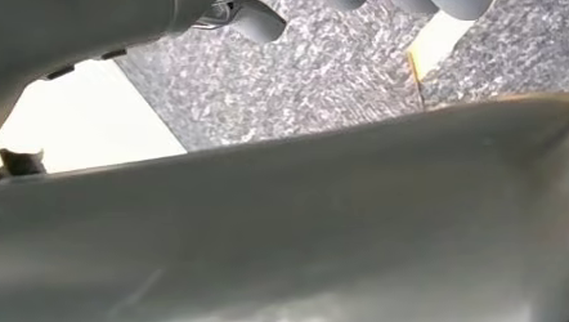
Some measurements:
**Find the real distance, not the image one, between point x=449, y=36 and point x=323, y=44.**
~8.4 inches

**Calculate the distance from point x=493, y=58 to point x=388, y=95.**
~7.0 inches

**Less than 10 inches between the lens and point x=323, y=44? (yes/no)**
no

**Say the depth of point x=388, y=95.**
~31.3 inches

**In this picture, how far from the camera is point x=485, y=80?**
~26.6 inches

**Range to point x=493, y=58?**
~25.8 inches

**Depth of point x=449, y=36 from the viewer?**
~26.8 inches

